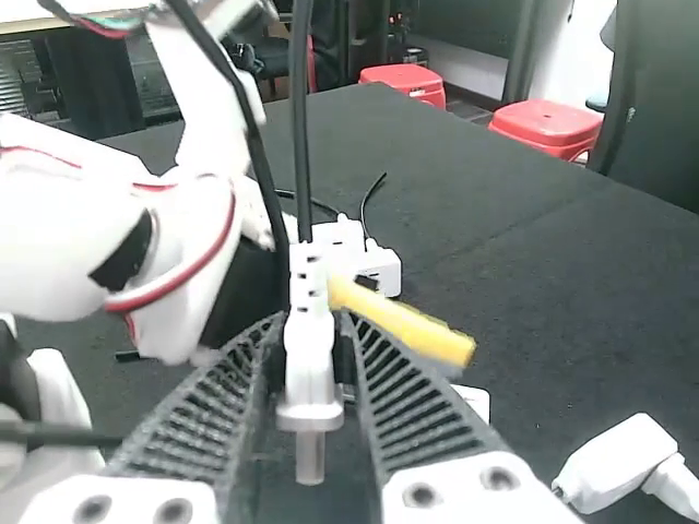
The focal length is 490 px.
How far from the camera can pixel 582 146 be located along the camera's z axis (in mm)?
1131

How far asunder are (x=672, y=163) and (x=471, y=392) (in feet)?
1.895

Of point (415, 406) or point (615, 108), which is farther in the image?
point (615, 108)

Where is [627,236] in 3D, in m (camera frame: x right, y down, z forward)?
(0.232, -0.015, 0.407)

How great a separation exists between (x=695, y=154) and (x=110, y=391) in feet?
2.337

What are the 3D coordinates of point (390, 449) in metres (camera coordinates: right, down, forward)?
(0.008, 0.034, 0.086)

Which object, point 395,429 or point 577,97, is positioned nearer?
point 395,429

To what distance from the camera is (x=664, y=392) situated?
28.0 centimetres

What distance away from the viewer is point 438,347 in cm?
16.2

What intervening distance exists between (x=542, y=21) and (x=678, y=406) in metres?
1.755

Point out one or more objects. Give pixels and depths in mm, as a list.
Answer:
- white two-prong plug [307,377]: 116 mm

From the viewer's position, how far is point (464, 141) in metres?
0.564

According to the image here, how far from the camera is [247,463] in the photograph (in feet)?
0.287

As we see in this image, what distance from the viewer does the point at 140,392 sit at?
28.1 cm

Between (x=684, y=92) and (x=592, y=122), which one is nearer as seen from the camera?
(x=684, y=92)

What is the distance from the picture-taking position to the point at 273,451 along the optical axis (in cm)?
25.0

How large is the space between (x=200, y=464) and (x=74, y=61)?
1.329m

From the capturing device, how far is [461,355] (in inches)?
6.46
